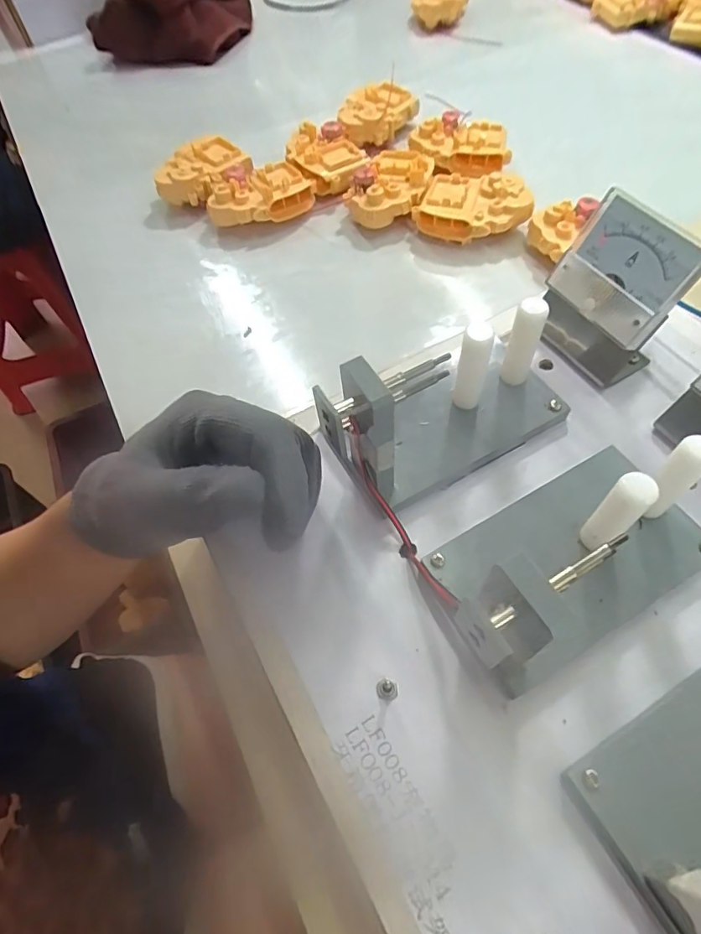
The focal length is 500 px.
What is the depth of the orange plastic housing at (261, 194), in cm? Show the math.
Edges: (206, 201), (313, 189)
Actual size ≈ 10.7 cm
Size in pixels = sqrt((313 - 206)^2 + (201 - 189)^2) = 108 px
Depth = focal length * actual size / size in pixels = 500 * 10.7 / 108 = 49.5 cm
